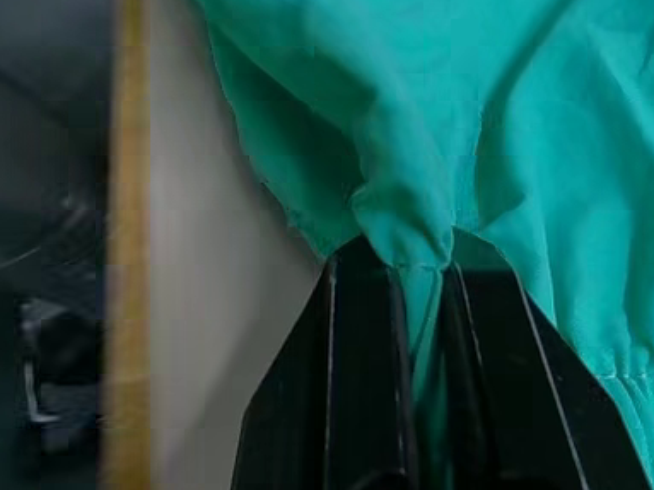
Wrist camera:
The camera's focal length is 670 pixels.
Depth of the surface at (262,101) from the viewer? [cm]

Maybe 11.6cm.

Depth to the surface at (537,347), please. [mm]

Estimated at 68mm.

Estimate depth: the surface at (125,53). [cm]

Estimated at 14.0cm.

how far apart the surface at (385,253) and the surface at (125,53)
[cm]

roughly 8.9cm

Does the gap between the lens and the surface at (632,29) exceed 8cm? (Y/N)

Y

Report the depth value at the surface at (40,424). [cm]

I'd estimate 80.8cm.

